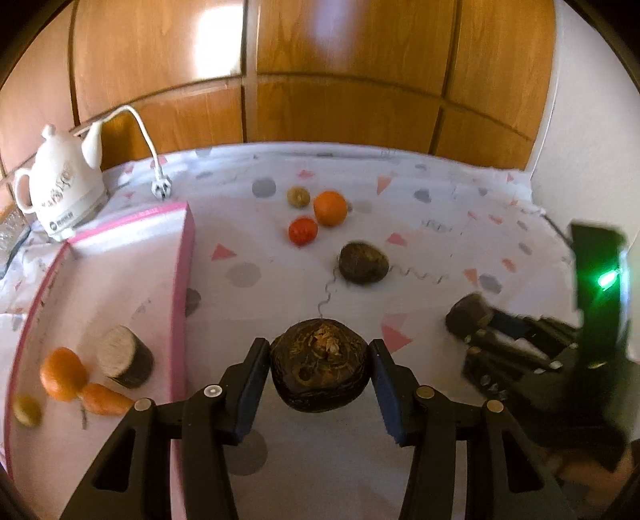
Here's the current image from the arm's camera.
> Find out if the spot at (305, 299) is farther than 40 cm from the camera
[1] No [2] Yes
1
> How far off is the spot at (305, 299) from the spot at (125, 403)?
[1] 21.6 cm [2] 15.2 cm
2
> What is the depth separation between the spot at (125, 403) and the spot at (349, 317), the farther of the two?
[1] 8.1 cm [2] 2.1 cm [3] 16.0 cm [4] 4.1 cm
1
> Please verify whether the lens is less than 9 cm from the spot at (359, 308).
[1] No [2] Yes
1
